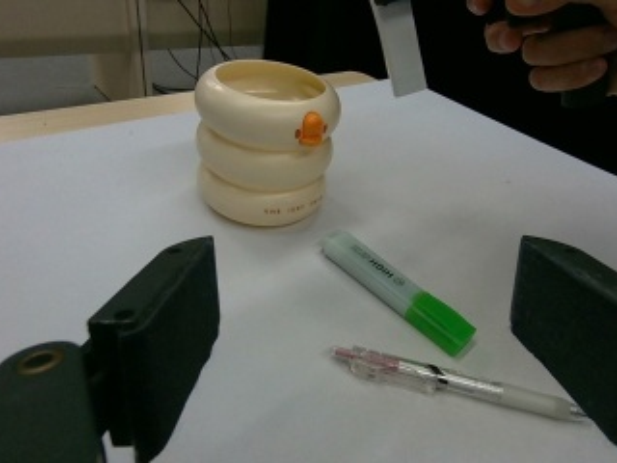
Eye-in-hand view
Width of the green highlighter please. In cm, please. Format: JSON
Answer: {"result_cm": 2.2}
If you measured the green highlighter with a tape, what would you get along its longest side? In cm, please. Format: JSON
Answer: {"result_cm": 11.8}
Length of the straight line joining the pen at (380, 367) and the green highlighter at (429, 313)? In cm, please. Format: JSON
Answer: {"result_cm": 5.1}
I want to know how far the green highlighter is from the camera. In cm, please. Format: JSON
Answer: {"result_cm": 26.3}
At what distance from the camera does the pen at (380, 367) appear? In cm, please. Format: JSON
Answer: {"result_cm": 23.3}
